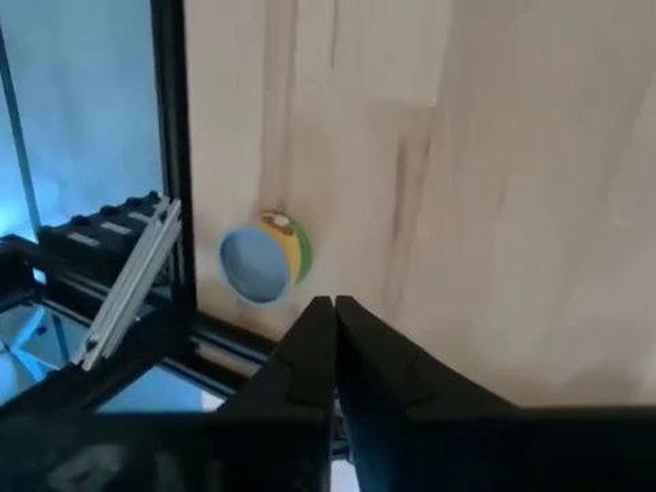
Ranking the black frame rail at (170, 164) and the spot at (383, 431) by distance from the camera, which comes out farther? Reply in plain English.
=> When the black frame rail at (170, 164) and the spot at (383, 431) are compared by camera distance, the farther is the black frame rail at (170, 164).
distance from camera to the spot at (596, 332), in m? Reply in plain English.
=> In camera coordinates, the spot at (596, 332) has a depth of 0.267 meters.
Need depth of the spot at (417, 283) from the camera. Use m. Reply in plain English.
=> Relative to the camera, the spot at (417, 283) sits at a depth of 0.307 meters.
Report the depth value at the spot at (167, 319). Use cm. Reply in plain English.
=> The depth of the spot at (167, 319) is 39.6 centimeters.
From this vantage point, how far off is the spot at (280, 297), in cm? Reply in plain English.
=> The z-distance from the camera to the spot at (280, 297) is 32.9 centimeters.
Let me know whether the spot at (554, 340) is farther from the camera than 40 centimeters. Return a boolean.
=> false
